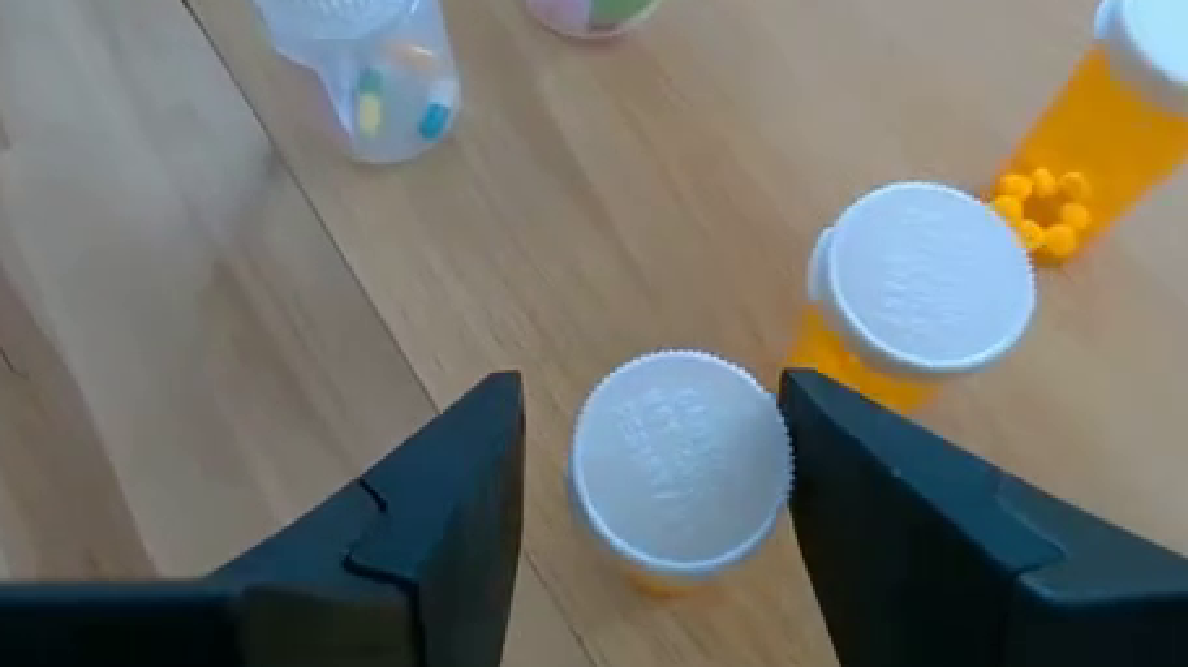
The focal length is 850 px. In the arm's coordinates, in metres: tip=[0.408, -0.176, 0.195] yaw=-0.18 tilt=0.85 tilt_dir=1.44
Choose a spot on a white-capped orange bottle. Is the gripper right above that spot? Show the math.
White-capped orange bottle: pixel (683, 459)
Spot straight below the gripper: (665, 400)
Error right in the image ~ 0.001 m
Error up in the image ~ -0.011 m
Image right, in the arm's axes = (cos(yaw), sin(yaw)) = (cos(-0.18), sin(-0.18)) = (0.984, -0.179)
Image up, in the arm's axes = (-sin(yaw), cos(yaw)) = (0.179, 0.984)
Move = error right * image right + error up * image up = 0.001 * (0.984, -0.179) + (-0.011) * (0.179, 0.984) = (-0.001, -0.011) m
New position = tip + move = (0.408, -0.176) + (-0.001, -0.011) = (0.407, -0.187) m
Distance to move = sqrt((-0.001)**2 + (-0.011)**2) = 0.011 m
Lined up (within 0.02 m)? 0.011 < 0.02, so yes
